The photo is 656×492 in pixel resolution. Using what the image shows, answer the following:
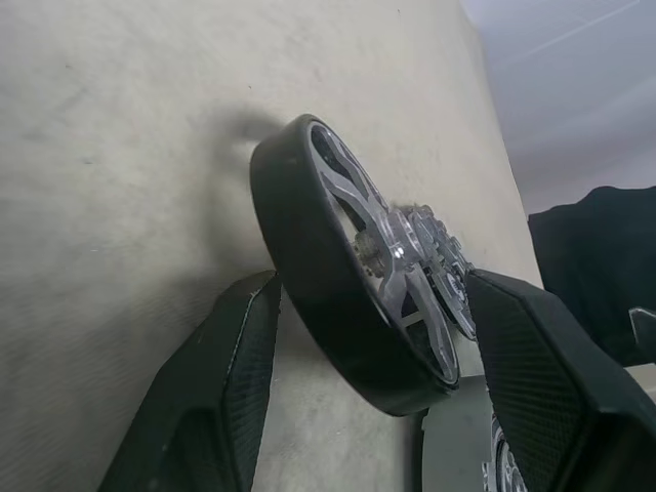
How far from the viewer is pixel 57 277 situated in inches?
2.64

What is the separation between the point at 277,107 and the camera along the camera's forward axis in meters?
0.13

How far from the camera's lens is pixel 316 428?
10.7 cm

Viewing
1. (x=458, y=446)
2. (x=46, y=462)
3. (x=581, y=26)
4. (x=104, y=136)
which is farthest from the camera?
(x=581, y=26)

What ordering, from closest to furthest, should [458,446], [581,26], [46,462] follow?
1. [46,462]
2. [458,446]
3. [581,26]

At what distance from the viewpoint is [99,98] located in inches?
3.25

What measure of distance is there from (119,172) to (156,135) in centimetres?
1.5

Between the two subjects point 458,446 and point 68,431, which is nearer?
point 68,431

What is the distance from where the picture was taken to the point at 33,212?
0.219ft

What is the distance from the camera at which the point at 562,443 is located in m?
0.06

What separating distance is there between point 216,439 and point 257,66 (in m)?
0.11

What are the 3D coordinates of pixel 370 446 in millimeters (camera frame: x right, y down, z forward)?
(13, 61, 125)

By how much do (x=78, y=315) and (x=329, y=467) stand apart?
75 mm

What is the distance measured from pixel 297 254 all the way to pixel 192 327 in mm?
26

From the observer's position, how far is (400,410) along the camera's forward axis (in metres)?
0.09

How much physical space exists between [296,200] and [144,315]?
37 millimetres

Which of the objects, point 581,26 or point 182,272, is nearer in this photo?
point 182,272

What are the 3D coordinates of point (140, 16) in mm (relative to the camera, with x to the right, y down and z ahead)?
(-46, -56, 97)

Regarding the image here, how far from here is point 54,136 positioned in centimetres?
7.3

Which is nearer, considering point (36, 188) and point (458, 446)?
point (36, 188)

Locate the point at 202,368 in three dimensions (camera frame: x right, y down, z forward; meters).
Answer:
(-0.022, 0.021, 0.070)

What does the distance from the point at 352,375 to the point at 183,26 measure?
10.0 cm

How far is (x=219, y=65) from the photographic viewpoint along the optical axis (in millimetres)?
116
